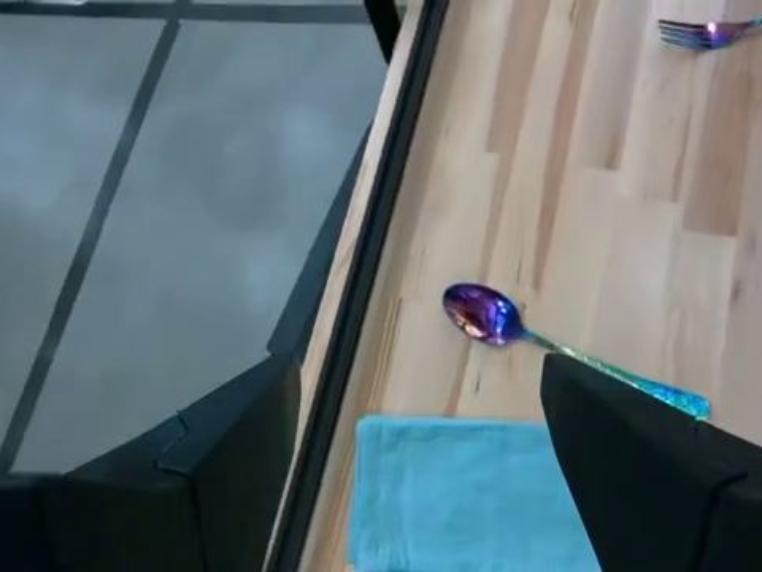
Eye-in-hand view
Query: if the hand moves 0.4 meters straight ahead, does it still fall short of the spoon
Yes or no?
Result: No.
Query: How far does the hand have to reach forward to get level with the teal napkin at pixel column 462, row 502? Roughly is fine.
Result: 0.21 meters.
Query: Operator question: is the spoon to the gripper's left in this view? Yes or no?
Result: No.
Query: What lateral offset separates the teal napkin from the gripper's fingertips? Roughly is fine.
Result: 0.05 meters to the right.
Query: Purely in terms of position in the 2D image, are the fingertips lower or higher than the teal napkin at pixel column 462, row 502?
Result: Higher.
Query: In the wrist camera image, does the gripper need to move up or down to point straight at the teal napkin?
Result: Down.
